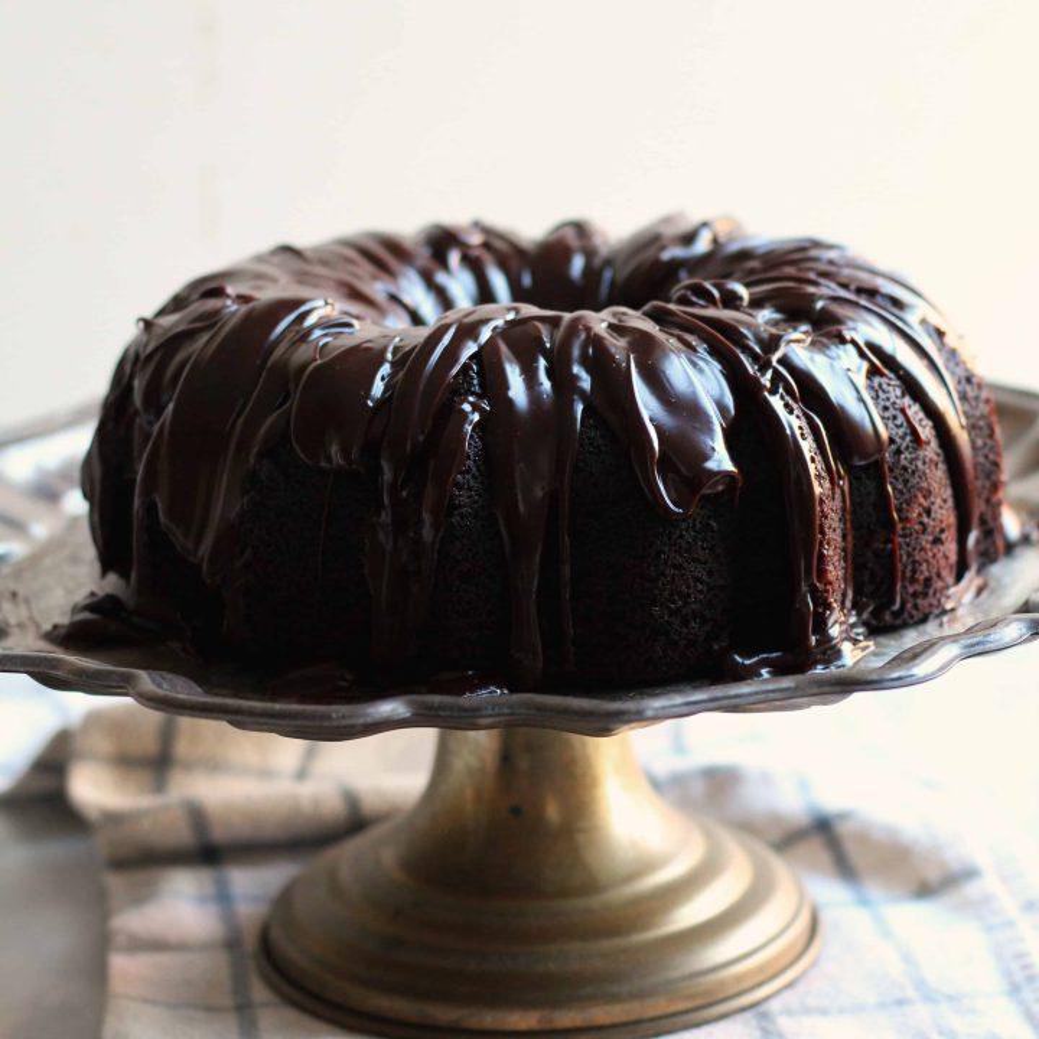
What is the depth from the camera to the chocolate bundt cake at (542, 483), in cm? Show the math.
Edge pixels: (80, 478), (1005, 478)
Real span across the line of sight ≈ 21.2 cm
Span in pixels = 1005 - 80 = 925 px
Focal length ≈ 2960 px
Depth = focal length * real span / span in pixels = 2960 * 21.2 / 925 = 67.8 cm
